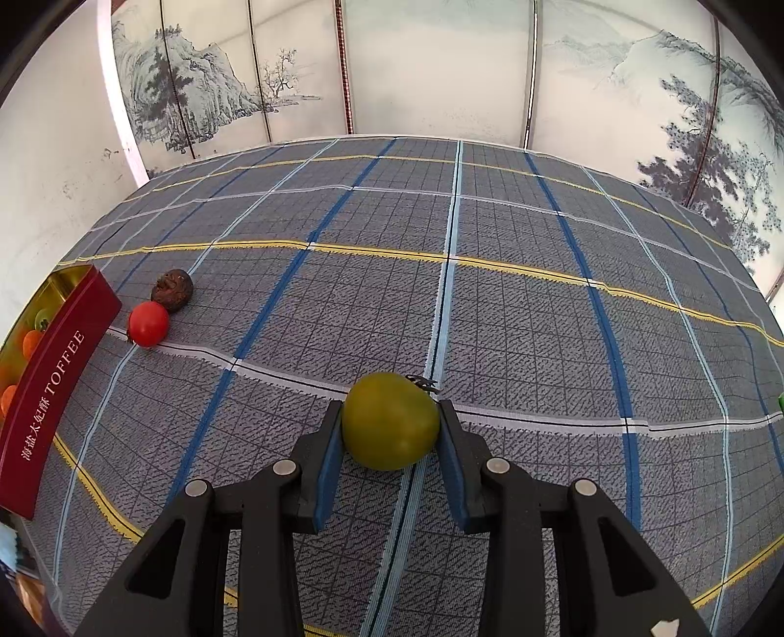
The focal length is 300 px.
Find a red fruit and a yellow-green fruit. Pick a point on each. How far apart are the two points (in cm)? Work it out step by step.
Red fruit: at (148, 324), depth ≈ 14.8 cm
Yellow-green fruit: at (390, 421), depth ≈ 9.3 cm
Difference in the image plane ≈ 15.9 cm
Depth difference = 14.8 - 9.3 = 5.5 cm
Total distance = √(difference in the image plane² + depth difference²) = √(15.9² + 5.5²) = 16.8 cm
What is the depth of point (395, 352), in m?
0.15
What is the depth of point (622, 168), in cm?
51.1
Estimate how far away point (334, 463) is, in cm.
8.5
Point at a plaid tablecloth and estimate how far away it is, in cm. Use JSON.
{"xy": [490, 319], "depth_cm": 16.1}
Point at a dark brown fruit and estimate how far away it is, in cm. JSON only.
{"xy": [171, 290], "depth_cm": 17.0}
